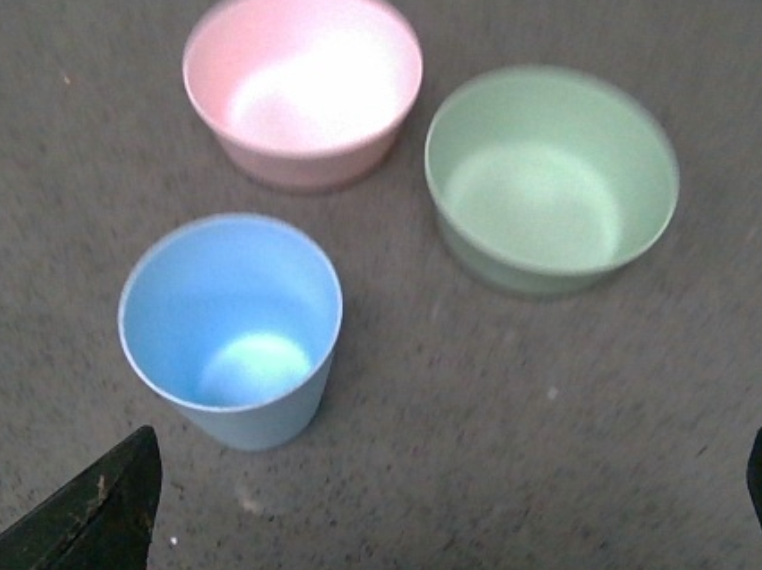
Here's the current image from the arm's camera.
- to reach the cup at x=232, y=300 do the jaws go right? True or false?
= False.
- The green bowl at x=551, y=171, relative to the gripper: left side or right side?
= right
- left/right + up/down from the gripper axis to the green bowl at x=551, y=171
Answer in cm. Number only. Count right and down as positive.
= [8.1, 6.8]
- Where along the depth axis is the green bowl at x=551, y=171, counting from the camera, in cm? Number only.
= 38.1
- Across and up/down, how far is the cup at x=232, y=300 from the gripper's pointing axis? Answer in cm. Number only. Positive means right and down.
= [-7.1, 8.5]
